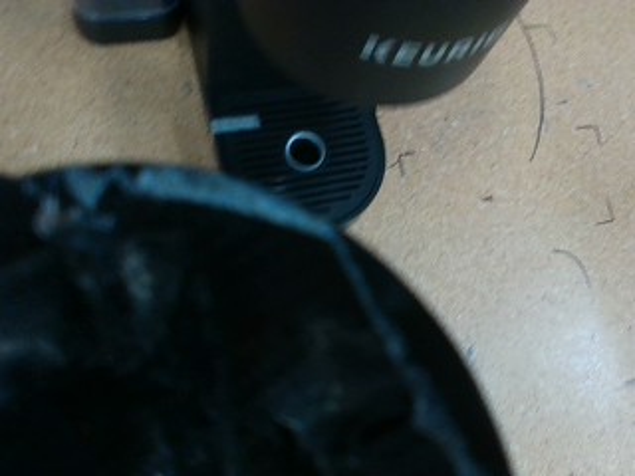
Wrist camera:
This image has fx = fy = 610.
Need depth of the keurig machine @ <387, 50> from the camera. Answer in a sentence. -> It's roughly 21.3 cm from the lens.
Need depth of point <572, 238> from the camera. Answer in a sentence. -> It's roughly 48.0 cm from the lens.
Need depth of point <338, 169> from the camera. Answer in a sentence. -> It's roughly 42.5 cm from the lens.
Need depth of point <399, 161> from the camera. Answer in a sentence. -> It's roughly 46.8 cm from the lens.
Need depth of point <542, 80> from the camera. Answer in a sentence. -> It's roughly 51.8 cm from the lens.
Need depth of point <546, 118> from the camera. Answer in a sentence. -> It's roughly 50.8 cm from the lens.
